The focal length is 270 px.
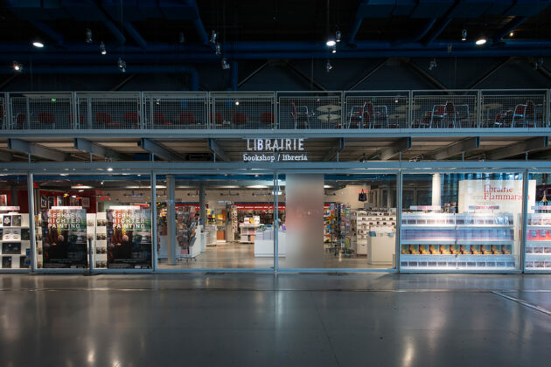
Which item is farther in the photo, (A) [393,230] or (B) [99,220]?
(A) [393,230]

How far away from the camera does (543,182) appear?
26.9 feet

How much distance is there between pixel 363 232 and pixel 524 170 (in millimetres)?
5706

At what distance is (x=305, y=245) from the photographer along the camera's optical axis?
27.9 feet

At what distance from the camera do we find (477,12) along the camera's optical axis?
10461 millimetres

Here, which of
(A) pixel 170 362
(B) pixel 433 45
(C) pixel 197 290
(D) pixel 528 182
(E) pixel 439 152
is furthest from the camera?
(B) pixel 433 45

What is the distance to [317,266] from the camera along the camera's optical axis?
845 centimetres

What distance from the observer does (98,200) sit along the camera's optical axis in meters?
8.77

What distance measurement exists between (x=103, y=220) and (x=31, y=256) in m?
2.35

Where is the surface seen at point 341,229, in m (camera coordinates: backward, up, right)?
(-12.61, -2.11, 3.03)

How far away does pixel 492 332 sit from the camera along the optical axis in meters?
4.53

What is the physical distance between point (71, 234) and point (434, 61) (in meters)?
16.0

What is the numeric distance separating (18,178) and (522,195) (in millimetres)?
15010

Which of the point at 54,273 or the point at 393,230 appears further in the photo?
the point at 393,230

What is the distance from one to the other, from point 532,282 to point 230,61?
1450 centimetres

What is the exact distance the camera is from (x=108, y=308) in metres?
5.52

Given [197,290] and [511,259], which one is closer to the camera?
[197,290]

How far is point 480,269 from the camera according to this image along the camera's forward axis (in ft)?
27.0

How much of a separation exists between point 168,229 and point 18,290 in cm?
397

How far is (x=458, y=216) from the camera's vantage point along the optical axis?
28.0 ft

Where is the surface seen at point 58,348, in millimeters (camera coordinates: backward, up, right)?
(-4078, -2447, -3226)

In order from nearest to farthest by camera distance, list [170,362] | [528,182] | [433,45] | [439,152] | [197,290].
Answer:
1. [170,362]
2. [197,290]
3. [528,182]
4. [439,152]
5. [433,45]

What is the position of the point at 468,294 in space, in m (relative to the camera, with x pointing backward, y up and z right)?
(-6.33, -2.57, 4.44)
